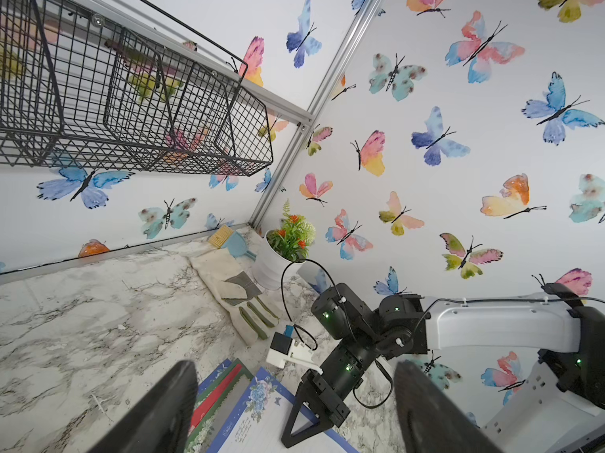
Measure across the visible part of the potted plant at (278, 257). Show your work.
True size ≈ 20.7 cm
Opposite edges: (262, 285), (303, 216)
Size in pixels = √((303 - 262)² + (285 - 216)²) = 80 px
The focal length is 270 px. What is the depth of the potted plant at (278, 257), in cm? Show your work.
Depth = focal length × true size / size in pixels = 270 × 20.7 / 80 = 69.9 cm
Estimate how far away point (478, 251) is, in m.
0.69
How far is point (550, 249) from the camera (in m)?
0.62
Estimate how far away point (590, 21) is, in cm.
54.5
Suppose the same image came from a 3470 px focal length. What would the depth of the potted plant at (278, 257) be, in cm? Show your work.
Depth = focal length × true size / size in pixels = 3470 × 20.7 / 80 = 897.9 cm
